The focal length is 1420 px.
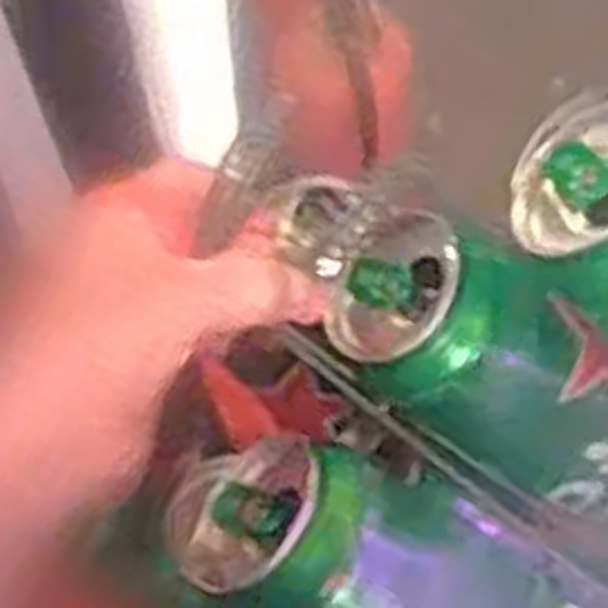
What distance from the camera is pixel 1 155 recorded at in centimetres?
99.0

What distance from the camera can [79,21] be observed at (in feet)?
2.707

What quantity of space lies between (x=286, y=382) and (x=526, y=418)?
101 millimetres

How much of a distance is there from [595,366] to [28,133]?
0.581m

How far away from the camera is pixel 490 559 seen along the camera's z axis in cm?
48.9

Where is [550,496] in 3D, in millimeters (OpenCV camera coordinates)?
(95, 74, 553)

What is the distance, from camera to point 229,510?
46.7 cm

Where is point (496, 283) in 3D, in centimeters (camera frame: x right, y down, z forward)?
(6.4, -0.7, 47.1)

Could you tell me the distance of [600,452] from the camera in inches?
21.13

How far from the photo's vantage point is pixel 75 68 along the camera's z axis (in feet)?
2.796

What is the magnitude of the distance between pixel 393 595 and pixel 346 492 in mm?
37

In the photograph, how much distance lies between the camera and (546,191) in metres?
0.445

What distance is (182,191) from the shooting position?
501mm

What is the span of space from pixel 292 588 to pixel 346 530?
24 mm

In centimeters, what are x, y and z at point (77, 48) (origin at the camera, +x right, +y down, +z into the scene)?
(-13.5, -15.2, 83.8)

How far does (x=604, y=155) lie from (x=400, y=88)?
1.057 metres

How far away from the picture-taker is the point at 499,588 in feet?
1.608
